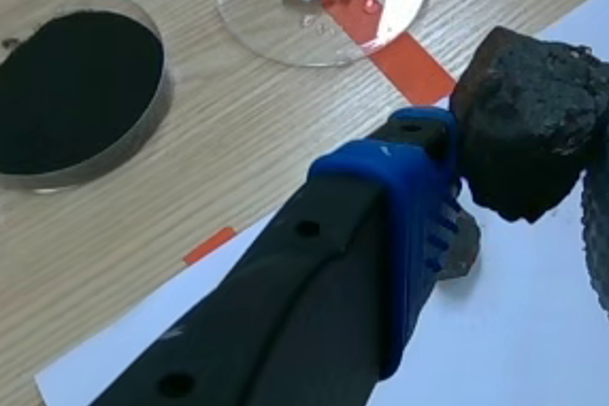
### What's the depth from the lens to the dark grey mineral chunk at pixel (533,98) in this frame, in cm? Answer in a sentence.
The dark grey mineral chunk at pixel (533,98) lies at roughly 11.9 centimetres from the camera.

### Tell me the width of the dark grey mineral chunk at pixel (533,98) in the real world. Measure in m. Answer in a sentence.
The estimated width of the dark grey mineral chunk at pixel (533,98) is 0.022 metres.

